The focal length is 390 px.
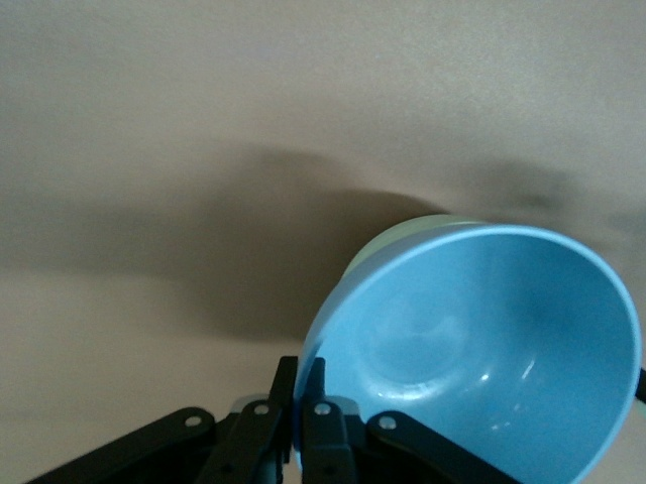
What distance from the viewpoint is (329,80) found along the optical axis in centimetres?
21.2

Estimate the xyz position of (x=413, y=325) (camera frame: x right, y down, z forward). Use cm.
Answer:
(4.6, 4.1, 20.5)

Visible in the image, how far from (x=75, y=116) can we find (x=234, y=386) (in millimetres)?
208

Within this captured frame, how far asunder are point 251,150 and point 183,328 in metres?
0.131

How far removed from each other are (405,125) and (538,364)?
14.6cm

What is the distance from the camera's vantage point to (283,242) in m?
0.250

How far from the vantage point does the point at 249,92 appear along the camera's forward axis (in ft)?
0.683

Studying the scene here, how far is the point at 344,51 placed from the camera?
0.678ft

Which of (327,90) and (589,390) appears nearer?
(589,390)

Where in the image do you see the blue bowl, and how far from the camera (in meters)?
(485, 344), 0.204 meters

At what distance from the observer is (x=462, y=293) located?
0.647ft

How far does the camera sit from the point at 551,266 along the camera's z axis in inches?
6.56

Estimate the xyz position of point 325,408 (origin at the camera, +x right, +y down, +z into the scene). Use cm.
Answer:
(0.0, 4.9, 11.9)

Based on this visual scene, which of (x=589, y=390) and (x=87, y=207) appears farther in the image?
(x=87, y=207)

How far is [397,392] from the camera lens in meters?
0.208

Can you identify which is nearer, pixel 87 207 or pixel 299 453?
pixel 299 453

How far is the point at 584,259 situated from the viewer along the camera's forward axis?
0.152 m

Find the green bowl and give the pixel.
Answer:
(434, 225)

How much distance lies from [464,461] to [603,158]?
0.817ft
